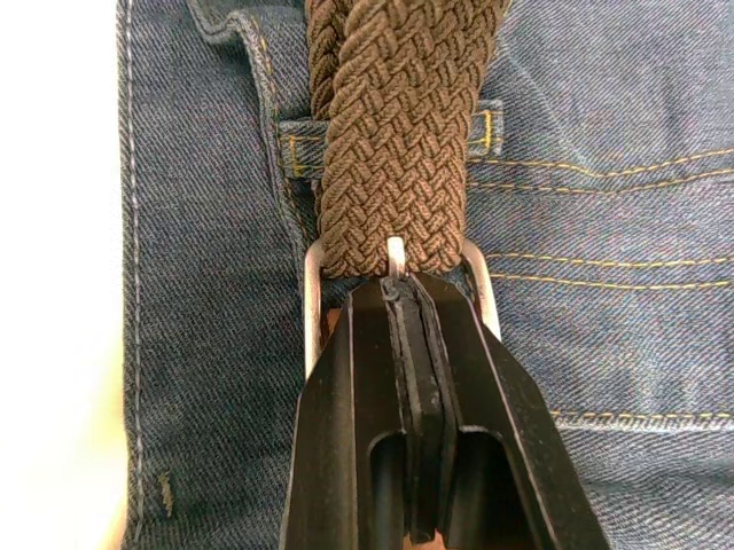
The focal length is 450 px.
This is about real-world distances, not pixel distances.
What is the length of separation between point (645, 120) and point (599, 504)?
0.099 meters

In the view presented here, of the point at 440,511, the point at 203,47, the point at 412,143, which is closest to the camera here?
the point at 440,511

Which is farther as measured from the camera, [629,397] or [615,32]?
[615,32]

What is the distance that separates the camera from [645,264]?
0.359ft

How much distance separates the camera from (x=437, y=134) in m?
0.086

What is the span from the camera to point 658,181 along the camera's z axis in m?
0.118

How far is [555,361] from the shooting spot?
0.100 m

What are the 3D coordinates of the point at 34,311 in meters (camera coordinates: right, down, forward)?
(-0.075, 0.009, 0.100)

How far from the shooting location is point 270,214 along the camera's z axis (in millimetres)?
105

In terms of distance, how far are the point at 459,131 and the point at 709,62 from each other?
0.319 feet

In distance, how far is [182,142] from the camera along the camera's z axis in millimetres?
108

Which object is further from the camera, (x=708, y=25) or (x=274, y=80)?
(x=708, y=25)

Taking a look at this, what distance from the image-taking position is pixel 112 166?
10.9 cm

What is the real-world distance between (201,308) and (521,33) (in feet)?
0.369

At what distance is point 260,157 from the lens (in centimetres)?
10.7

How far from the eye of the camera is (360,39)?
77mm

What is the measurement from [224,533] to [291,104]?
3.55 inches

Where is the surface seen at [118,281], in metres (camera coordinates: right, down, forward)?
(-0.058, 0.002, 0.103)

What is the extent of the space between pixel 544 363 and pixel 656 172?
62mm

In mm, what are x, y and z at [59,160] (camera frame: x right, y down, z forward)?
(-76, -27, 109)

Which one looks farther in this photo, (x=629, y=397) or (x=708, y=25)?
(x=708, y=25)

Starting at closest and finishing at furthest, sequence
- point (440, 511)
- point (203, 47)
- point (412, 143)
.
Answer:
point (440, 511) → point (412, 143) → point (203, 47)

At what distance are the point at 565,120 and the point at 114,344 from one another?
0.124 metres
